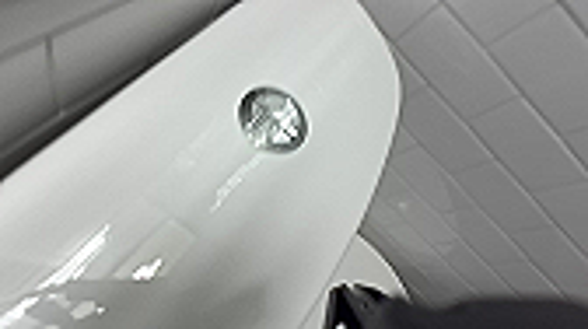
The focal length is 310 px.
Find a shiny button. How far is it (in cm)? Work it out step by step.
Location: (274, 117)
Endpoints: (247, 95), (297, 144)
Size in the image = sqrt((297 - 247)^2 + (144 - 95)^2) = 70 px
Actual size ≈ 5.4 cm
Depth = focal length * actual size / size in the image = 310 * 5.4 / 70 = 23.9 cm
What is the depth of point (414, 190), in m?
0.56
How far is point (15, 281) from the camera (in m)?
0.15
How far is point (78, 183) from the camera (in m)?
0.17
